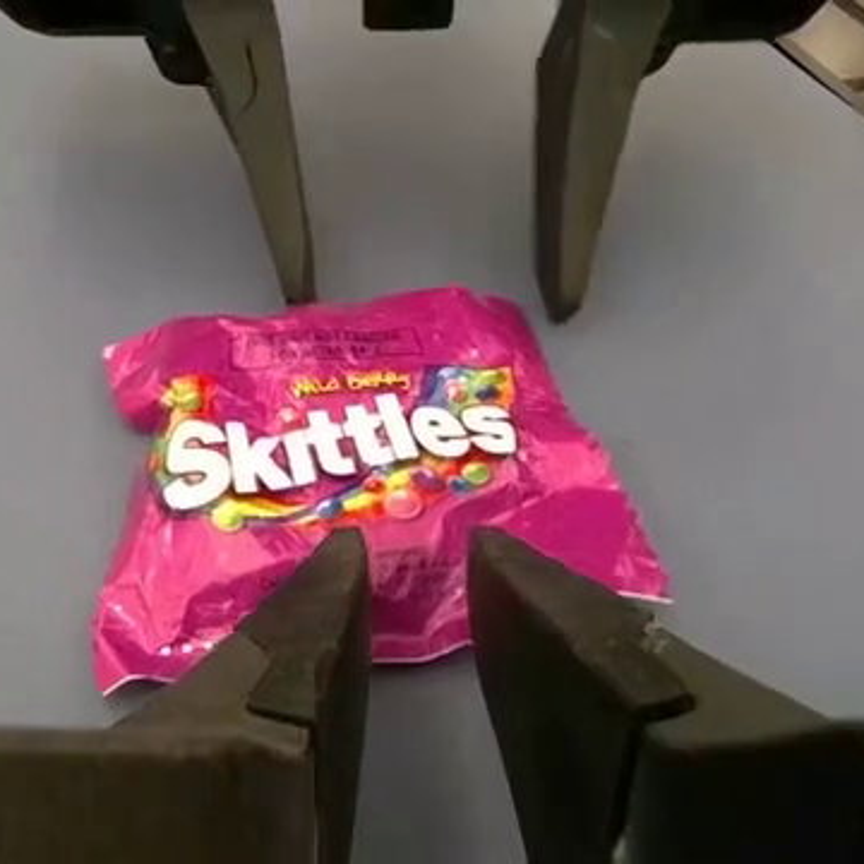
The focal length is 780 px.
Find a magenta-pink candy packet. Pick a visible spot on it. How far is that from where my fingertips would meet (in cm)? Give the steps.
Where the fingertips would meet: at (411, 575), depth ≈ 11.0 cm
Magenta-pink candy packet: at (337, 416), depth ≈ 12.7 cm
Forward = object depth - fingertip depth = 12.7 - 11.0 = 1.7 cm
Right of the fingertips ≈ -1.0 cm
Down from the fingertips ≈ -2.3 cm
Distance = sqrt(forward^2 + right^2 + down^2) = sqrt(1.7^2 + (-1.0)^2 + (-2.3)^2) = 3.0 cm
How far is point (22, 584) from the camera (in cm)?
11.7
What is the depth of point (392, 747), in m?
0.10
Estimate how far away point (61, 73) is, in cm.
21.8
